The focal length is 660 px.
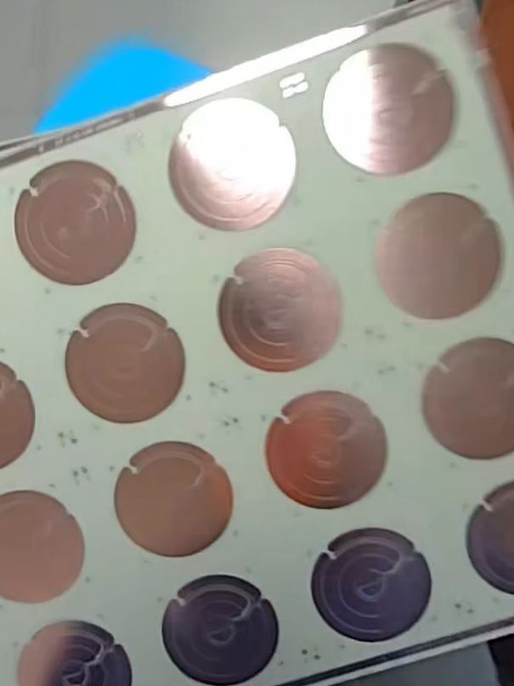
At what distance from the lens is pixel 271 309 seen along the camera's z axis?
1.159ft

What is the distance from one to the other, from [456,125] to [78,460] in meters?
0.267

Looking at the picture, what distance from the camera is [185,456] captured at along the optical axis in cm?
35.9

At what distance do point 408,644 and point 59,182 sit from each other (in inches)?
12.37

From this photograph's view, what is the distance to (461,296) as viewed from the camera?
0.358 metres

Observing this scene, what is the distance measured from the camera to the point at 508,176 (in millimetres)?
351

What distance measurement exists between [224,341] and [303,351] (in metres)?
0.043

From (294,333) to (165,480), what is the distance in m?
0.107

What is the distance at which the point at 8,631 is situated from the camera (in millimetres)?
366

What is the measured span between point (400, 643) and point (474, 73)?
11.95 inches

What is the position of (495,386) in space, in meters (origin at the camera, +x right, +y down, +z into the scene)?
(0.124, 0.024, 0.361)

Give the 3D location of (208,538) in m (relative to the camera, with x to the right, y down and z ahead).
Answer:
(-0.029, 0.109, 0.363)

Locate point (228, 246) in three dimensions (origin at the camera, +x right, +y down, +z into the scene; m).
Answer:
(-0.017, -0.050, 0.349)

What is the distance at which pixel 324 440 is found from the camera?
36.1cm

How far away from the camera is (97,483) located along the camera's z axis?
35.6 cm

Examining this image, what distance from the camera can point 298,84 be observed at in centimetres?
34.7

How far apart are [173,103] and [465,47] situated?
0.150 meters

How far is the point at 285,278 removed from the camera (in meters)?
0.351
